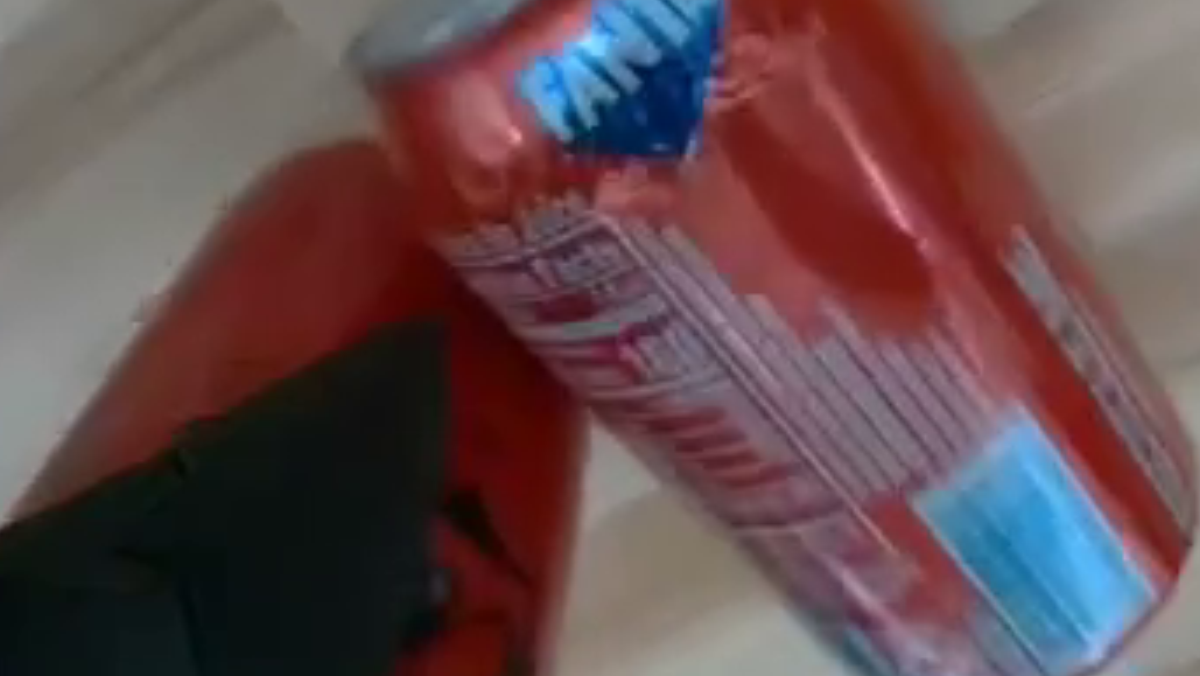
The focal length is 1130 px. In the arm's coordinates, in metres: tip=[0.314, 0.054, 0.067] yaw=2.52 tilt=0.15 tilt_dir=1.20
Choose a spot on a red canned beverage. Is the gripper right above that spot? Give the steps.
Red canned beverage: pixel (736, 208)
Spot straight below the gripper: (853, 364)
Error right in the picture ≈ -0.011 m
Error up in the picture ≈ 0.017 m
Picture right, in the arm's axes = (cos(yaw), sin(yaw)) = (cos(2.52), sin(2.52)) = (-0.813, 0.582)
Picture up, in the arm's axes = (-sin(yaw), cos(yaw)) = (-0.582, -0.813)
Move = error right × picture right + error up × picture up = -0.011 × (-0.813, 0.582) + 0.017 × (-0.582, -0.813) = (-0.001, -0.020) m
Goal = tip + move = (0.314, 0.054) + (-0.001, -0.020) = (0.313, 0.034) m
Distance to move = √((-0.001)² + (-0.020)²) = 0.02002 m
Lined up (within 0.02 m)? 0.02002 ≥ 0.02, so no
